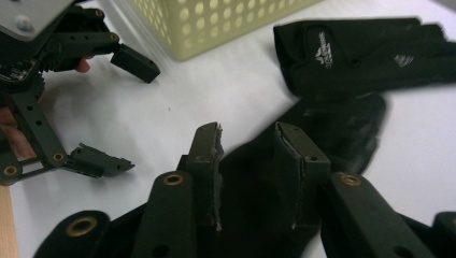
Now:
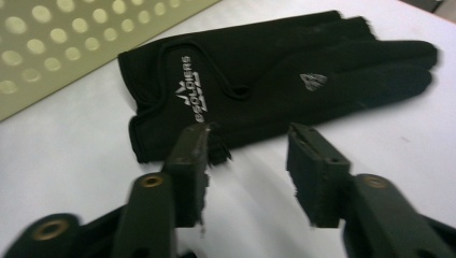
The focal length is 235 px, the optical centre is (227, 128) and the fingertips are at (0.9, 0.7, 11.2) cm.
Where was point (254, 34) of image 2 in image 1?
[363, 25]
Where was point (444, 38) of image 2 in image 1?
out of view
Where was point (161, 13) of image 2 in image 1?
[291, 2]
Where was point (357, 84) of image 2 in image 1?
[434, 65]
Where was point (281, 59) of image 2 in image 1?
[381, 44]
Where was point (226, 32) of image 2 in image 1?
[345, 21]
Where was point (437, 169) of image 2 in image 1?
out of view
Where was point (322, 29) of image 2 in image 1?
[409, 28]
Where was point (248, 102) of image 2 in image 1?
[358, 69]
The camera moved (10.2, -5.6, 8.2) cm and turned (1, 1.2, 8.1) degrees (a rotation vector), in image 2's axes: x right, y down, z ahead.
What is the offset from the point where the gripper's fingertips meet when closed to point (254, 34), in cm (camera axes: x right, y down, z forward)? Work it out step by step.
Match in image 1: (363, 25)
Lens distortion: small
With the camera's turn undone = (363, 25) rotated by (-1, -1.2, -8.1) degrees = (340, 14)
Disparity in x = 340 - 254 = 86 px
Pixels from centre = 340 - 227 = 113 px
Depth = (focal length * move right - pixels from centre * move ahead) / disparity = (235 * 10.2 - 113 * 8.2) / 86 = (2397 - 926.6) / 86 = 1470.4 / 86 = 17.1 cm
Right of the camera = (x - centre x) * depth / focal length = (254 - 227) * 17.1 / 235 = 2.0 cm
Down from the camera = (y - centre y) * depth / focal length = (34 - 128) * 17.1 / 235 = -6.8 cm
Offset = (right, down, depth) - fingertips = (2.0, -6.8, 17.1) - (0.9, 0.7, 11.2) = (1.1, -7.5, 5.9) cm
Would closing now pinch that exact spot? no
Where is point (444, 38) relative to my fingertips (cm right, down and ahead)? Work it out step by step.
Match in image 1: out of view, so can't triangulate
Depth by eye: about 18.9 cm
Right of the camera: about 17.6 cm
Down from the camera: about -7.4 cm
Offset = (right, down, depth) - fingertips = (17.6, -7.4, 18.9) - (0.9, 0.7, 11.2) = (16.7, -8.1, 7.7) cm
Would closing now pinch that exact spot? no
